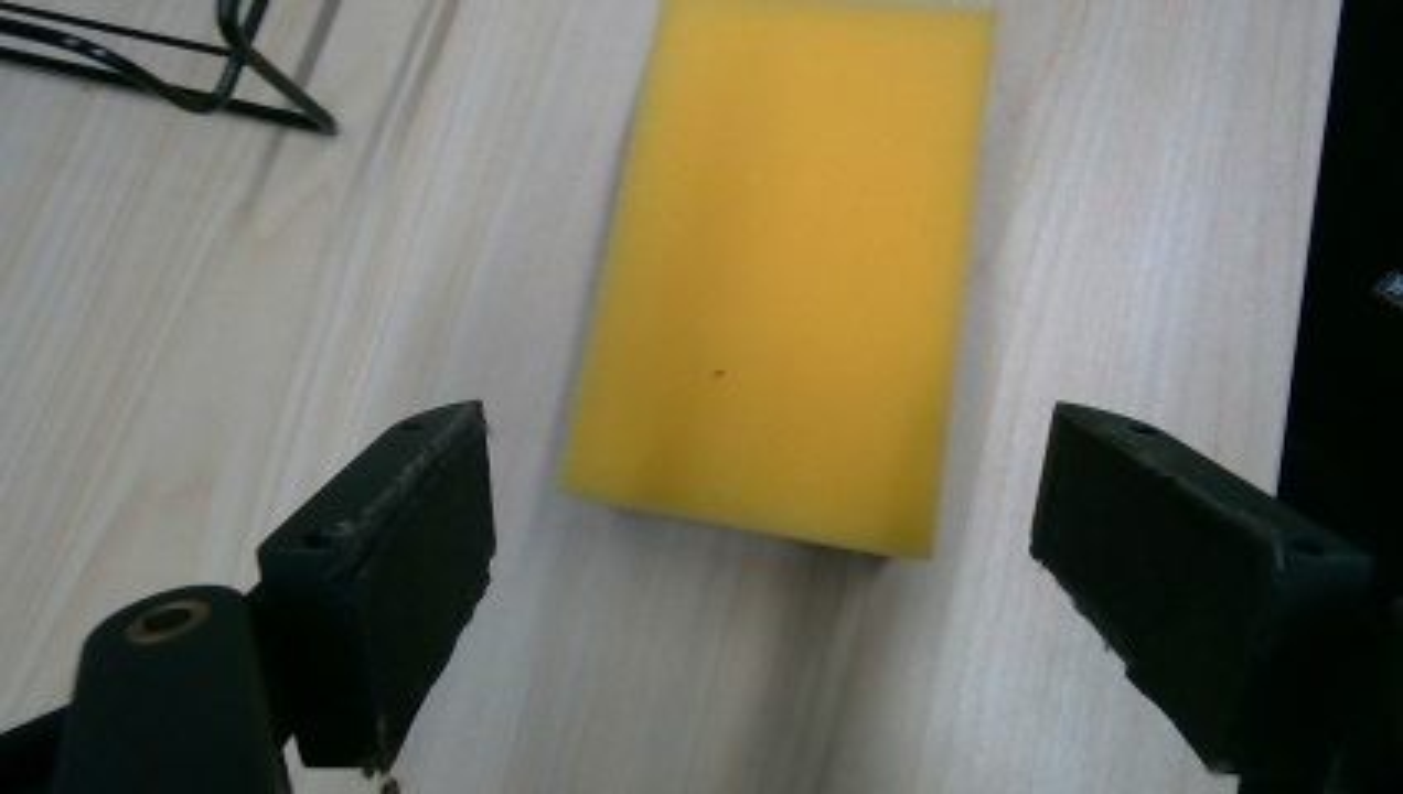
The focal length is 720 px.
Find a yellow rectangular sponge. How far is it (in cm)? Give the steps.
Location: (766, 375)
Edge pixels: (609, 241), (960, 286)
Apparent size = √((960 - 609)² + (286 - 241)²) = 354 px
Physical size ≈ 6.7 cm
Distance from the camera = focal length × physical size / apparent size = 720 × 6.7 / 354 = 13.6 cm
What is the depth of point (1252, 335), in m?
0.16
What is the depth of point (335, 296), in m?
0.18
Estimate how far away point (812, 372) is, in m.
0.13
